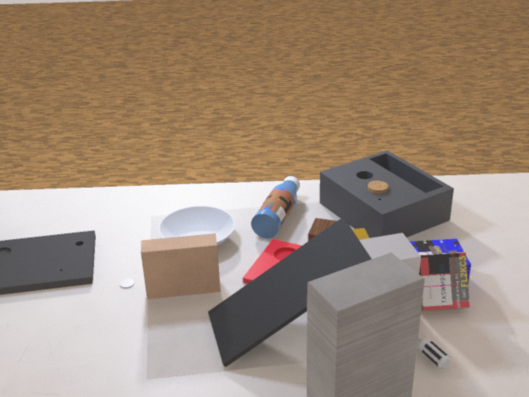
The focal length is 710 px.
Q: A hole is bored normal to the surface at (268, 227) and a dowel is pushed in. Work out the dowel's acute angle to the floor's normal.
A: 90 degrees.
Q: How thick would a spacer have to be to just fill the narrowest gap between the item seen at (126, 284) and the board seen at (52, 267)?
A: 40 mm.
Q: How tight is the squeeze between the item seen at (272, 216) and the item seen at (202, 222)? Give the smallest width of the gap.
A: 25 mm.
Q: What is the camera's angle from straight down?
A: 60 degrees.
